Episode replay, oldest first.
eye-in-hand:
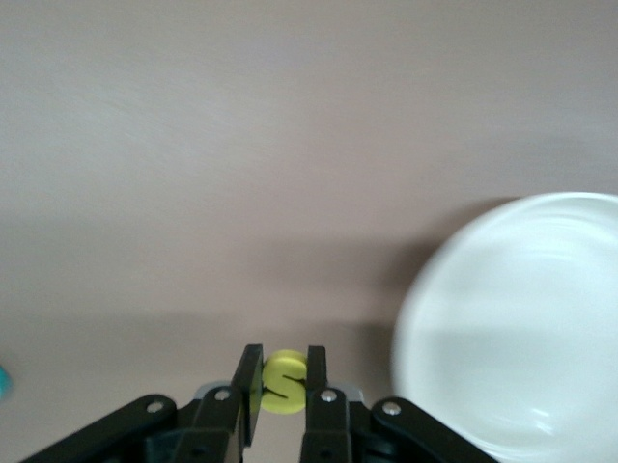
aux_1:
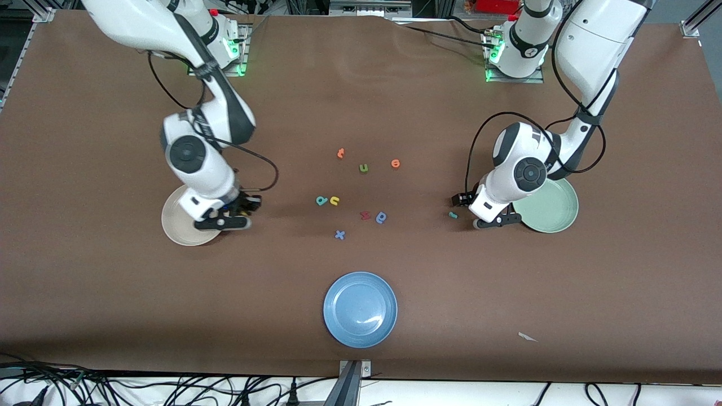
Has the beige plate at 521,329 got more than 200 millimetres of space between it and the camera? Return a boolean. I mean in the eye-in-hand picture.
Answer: True
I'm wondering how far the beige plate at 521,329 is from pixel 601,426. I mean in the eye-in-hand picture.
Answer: 87 millimetres
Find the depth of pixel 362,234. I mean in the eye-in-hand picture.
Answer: 236 millimetres
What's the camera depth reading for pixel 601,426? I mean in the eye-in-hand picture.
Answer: 248 millimetres
